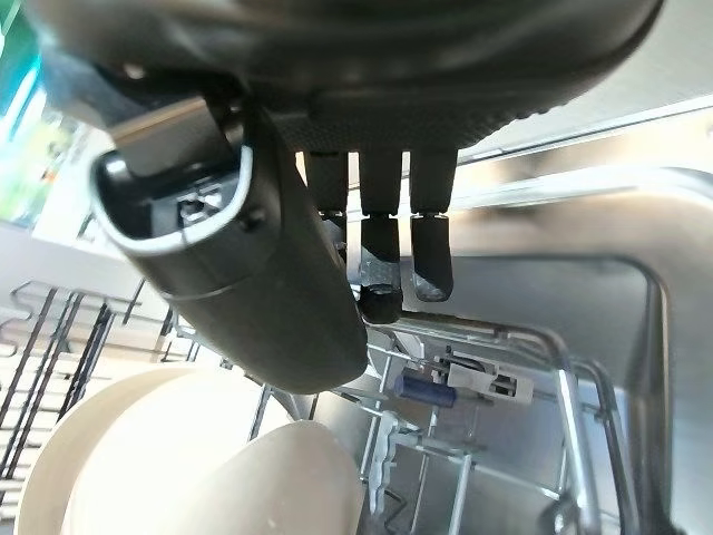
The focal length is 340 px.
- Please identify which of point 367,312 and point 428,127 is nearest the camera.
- point 428,127
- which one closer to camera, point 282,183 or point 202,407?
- point 282,183
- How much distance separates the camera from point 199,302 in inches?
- 2.3 in
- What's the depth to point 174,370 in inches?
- 9.7 in
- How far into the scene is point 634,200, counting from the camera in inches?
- 7.0 in
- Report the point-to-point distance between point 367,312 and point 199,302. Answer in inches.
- 2.9 in
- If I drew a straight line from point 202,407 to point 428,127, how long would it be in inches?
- 9.8 in
